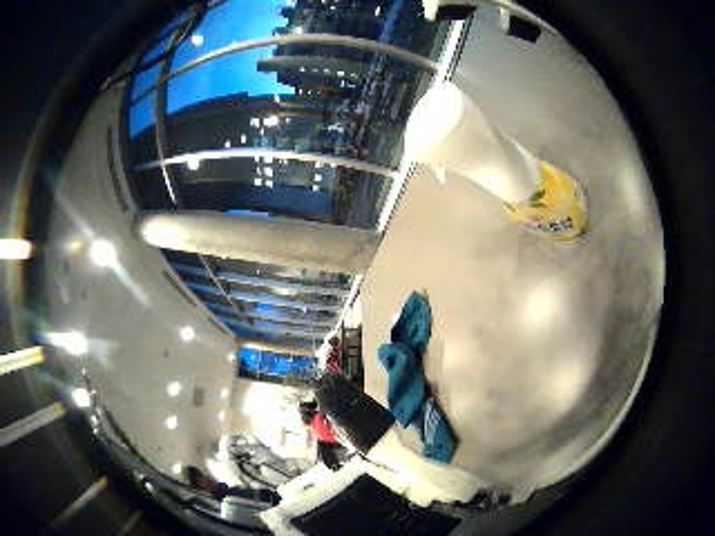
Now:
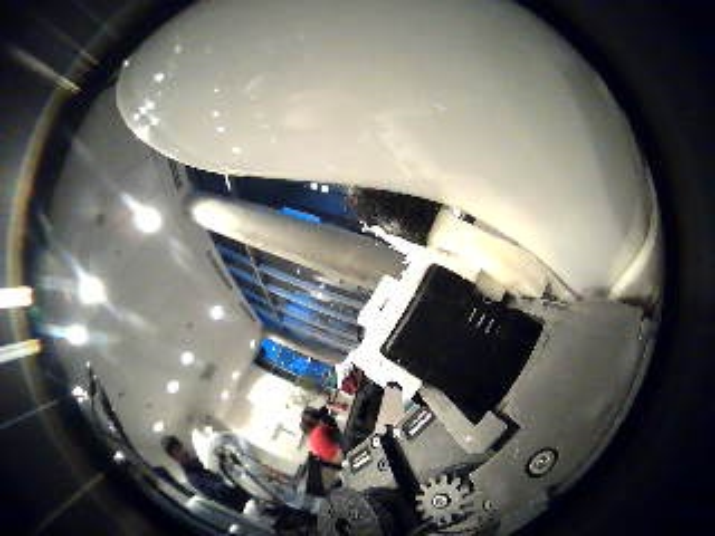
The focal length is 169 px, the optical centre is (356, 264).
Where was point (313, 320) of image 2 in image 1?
[284, 317]
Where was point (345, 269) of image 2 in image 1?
[302, 256]
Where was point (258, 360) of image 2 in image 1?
[241, 372]
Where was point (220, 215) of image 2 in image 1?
[168, 229]
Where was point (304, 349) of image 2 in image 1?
[283, 348]
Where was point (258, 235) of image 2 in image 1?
[209, 241]
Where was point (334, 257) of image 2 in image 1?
[289, 248]
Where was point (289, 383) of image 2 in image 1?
[277, 385]
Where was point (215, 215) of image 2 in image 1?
[164, 230]
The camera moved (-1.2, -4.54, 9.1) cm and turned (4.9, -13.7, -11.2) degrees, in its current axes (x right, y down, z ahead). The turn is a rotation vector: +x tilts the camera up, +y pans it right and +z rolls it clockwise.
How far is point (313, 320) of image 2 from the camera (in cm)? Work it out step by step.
Same point in image 1: (284, 317)
Lens distortion: small
With the camera's turn undone = (284, 317) rotated by (-4.9, 13.7, 11.2) degrees = (317, 318)
Disparity in x = 317 - 313 = 4 px, too small to triangulate
Depth: about 461.1 cm
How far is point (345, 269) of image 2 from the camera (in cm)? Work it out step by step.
Same point in image 1: (302, 256)
Lens distortion: small
With the camera's turn undone = (302, 256) rotated by (-4.9, 13.7, 11.2) degrees = (345, 264)
Disparity in y = 264 - 269 = -5 px, too small to triangulate
Depth: about 180.4 cm
